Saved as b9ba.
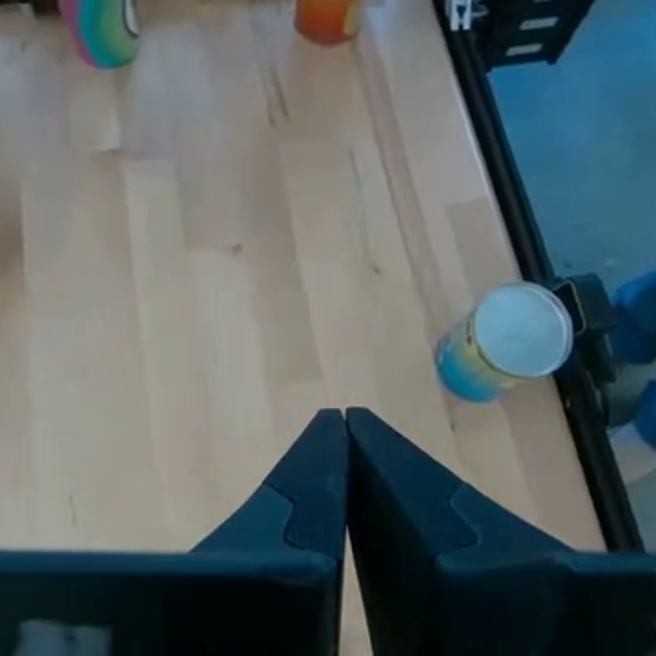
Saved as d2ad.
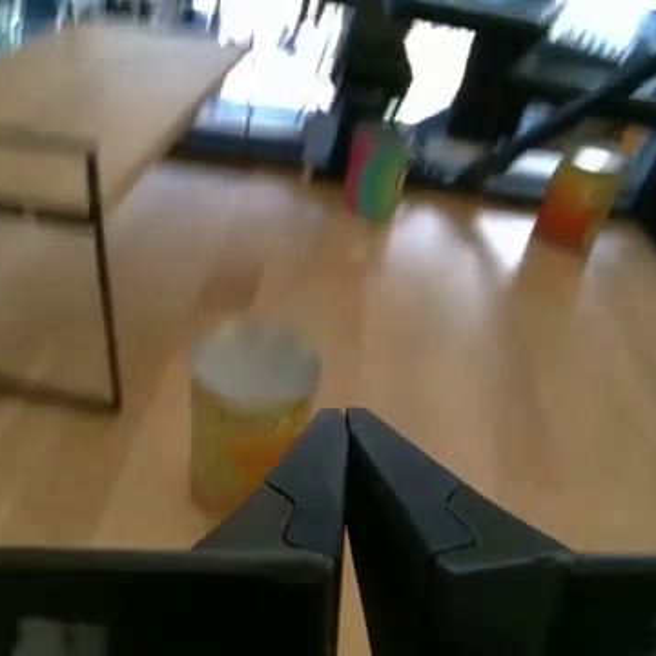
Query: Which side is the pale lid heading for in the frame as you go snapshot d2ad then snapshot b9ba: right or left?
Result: right
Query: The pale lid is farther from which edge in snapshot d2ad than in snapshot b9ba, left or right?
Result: right
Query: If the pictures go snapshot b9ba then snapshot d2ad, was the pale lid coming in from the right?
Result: yes
